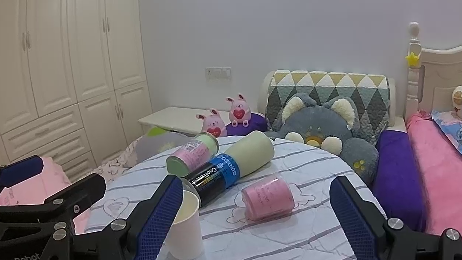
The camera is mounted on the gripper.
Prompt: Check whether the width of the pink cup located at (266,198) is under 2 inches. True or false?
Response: False.

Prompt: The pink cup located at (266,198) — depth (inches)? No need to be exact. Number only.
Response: 13

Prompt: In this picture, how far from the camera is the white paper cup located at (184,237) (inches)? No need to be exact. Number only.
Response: 10

